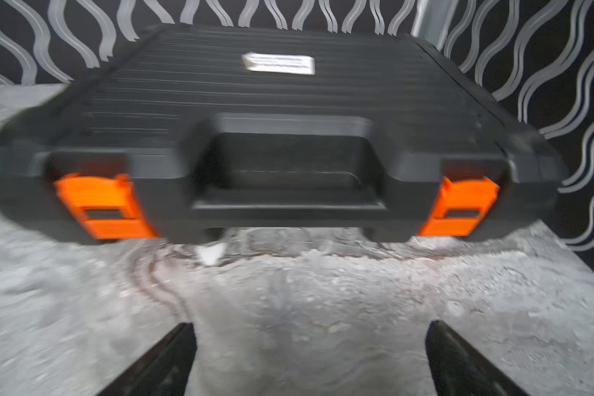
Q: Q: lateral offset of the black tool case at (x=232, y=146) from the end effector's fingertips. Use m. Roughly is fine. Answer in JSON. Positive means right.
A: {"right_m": -0.06}
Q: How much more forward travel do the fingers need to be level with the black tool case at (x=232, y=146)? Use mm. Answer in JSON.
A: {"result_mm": 109}
